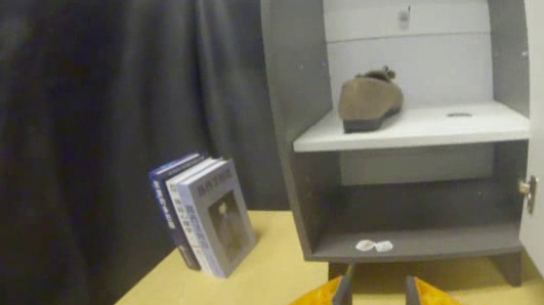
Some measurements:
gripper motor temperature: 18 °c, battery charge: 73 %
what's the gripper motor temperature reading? 18 °c
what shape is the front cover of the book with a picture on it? rectangular
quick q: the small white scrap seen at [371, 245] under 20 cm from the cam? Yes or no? No.
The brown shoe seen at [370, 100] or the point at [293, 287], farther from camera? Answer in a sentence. Out of the brown shoe seen at [370, 100] and the point at [293, 287], the one further from the camera is the point at [293, 287].
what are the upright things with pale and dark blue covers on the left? they're books standing up together.
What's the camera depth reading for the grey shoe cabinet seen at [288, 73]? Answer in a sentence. In this image, the depth of the grey shoe cabinet seen at [288, 73] is roughly 45.8 cm.
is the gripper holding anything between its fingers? no, it's empty
